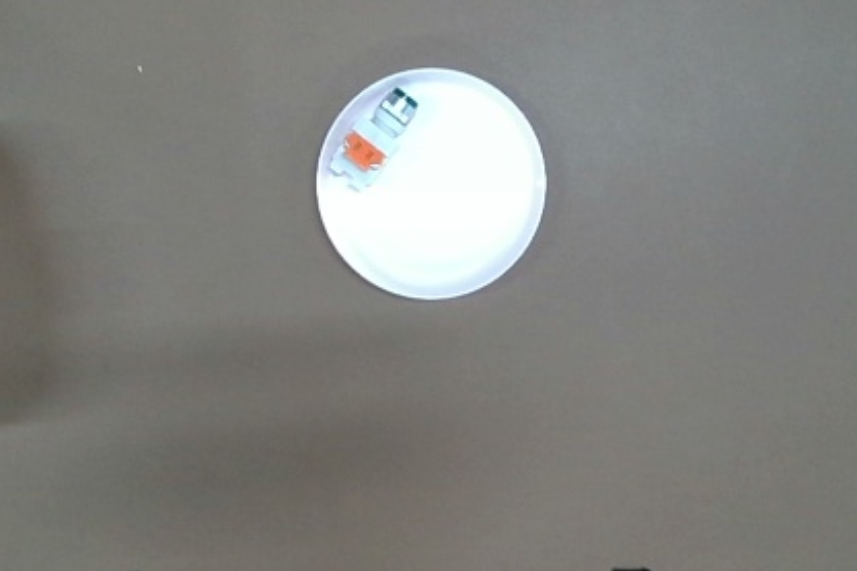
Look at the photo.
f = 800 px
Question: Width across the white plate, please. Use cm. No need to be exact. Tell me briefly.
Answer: Something like 19 centimetres.

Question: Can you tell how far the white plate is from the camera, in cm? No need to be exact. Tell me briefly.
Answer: I'd say 66 centimetres.

